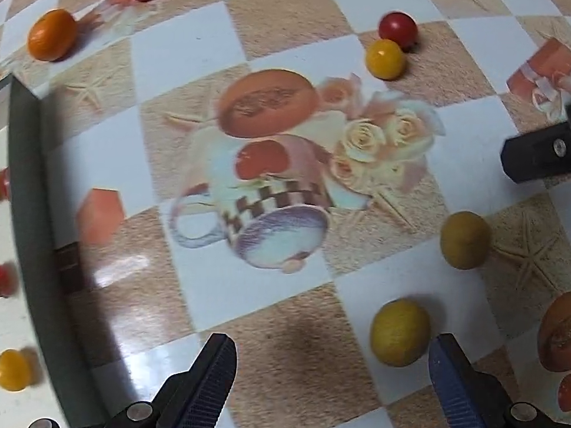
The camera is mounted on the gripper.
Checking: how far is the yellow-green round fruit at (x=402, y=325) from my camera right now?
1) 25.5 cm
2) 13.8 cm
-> 2)
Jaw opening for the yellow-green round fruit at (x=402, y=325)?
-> 2.4 cm.
